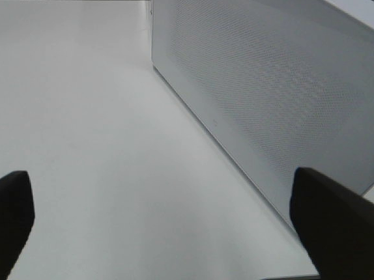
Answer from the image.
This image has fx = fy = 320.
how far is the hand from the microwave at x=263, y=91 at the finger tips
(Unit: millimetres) 227
